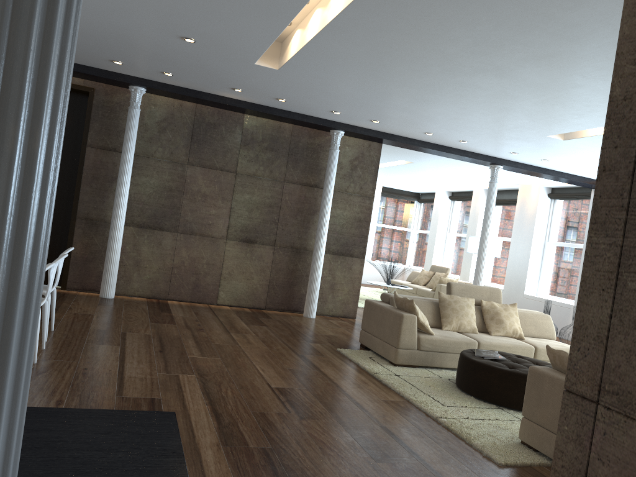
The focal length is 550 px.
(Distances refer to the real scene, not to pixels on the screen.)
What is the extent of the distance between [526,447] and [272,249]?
207 inches

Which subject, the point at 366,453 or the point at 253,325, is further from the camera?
the point at 253,325

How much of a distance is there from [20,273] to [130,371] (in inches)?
166

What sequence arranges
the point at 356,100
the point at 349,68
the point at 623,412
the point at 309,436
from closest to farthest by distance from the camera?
the point at 623,412
the point at 309,436
the point at 349,68
the point at 356,100

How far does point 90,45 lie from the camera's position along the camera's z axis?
20.2 ft

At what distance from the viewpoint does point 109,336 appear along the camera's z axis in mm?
5359

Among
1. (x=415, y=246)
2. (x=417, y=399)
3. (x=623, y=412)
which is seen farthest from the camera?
(x=415, y=246)

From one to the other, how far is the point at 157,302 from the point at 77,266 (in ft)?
3.92

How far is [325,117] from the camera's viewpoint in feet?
26.4

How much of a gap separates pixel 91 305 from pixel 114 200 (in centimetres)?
152

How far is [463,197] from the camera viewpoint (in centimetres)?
1474

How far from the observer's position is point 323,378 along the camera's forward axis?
16.4 feet

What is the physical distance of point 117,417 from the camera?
37.5 inches

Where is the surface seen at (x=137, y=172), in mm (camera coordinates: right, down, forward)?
(-2557, -937, 7805)

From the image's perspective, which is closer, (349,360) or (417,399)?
(417,399)

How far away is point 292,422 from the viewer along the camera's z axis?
375 cm

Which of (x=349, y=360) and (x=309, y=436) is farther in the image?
(x=349, y=360)

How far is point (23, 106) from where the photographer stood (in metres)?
0.42

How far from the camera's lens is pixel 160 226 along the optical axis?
795cm

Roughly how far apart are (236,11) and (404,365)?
386 centimetres

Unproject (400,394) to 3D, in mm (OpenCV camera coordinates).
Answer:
(727, 1365, 4832)

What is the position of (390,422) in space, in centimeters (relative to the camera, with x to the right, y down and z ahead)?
(53, 136, 407)

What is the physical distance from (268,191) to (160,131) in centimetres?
178
